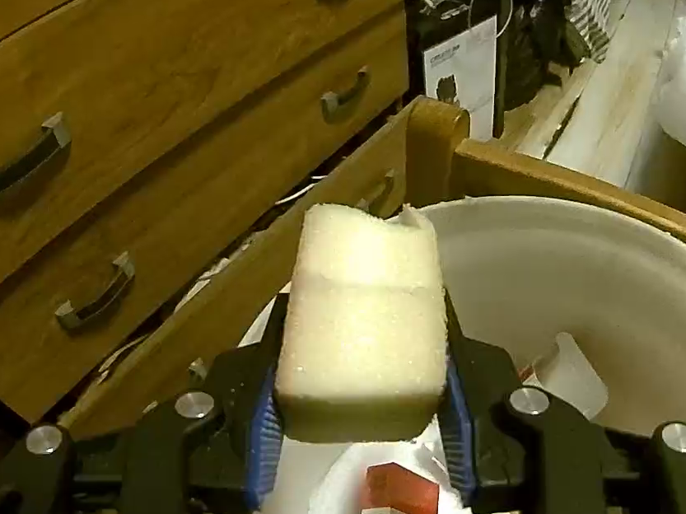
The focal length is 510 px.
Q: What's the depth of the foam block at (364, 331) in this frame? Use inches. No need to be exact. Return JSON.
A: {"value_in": 4}
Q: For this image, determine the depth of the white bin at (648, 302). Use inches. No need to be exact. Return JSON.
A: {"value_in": 9}
